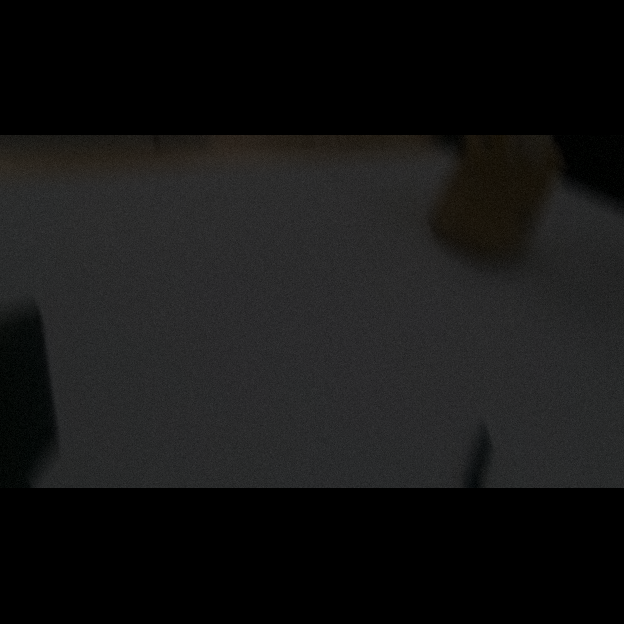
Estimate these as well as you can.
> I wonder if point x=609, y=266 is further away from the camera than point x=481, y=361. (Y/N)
Y
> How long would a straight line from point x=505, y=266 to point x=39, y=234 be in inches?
12.6
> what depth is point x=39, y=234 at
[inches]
13.0
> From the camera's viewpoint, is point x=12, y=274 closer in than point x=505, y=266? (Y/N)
Y
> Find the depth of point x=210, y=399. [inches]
9.8
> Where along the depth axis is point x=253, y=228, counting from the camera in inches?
15.8
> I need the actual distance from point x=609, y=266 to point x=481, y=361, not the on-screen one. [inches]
9.1
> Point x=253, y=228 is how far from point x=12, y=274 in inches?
6.4
